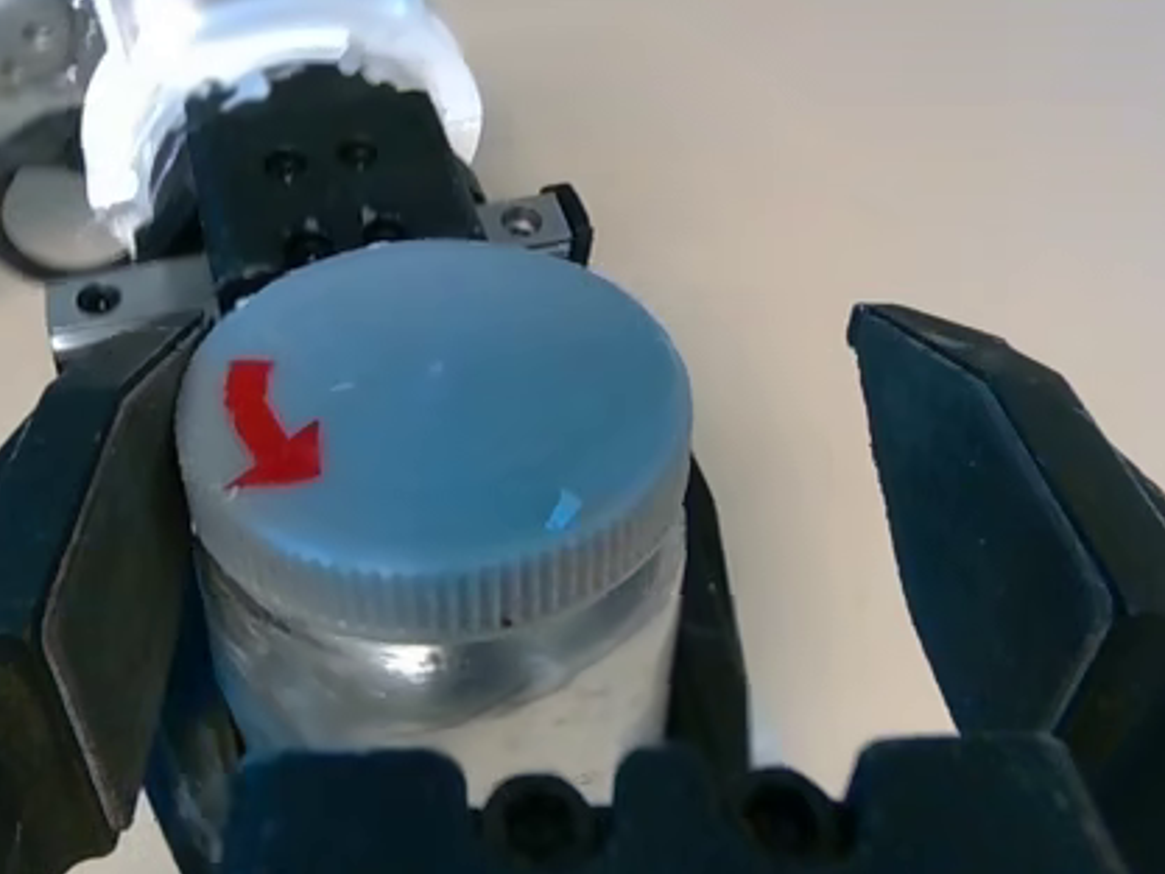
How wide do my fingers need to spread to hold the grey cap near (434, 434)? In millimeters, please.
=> Around 47 mm.
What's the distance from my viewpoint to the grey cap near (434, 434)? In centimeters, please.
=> Around 10.3 cm.
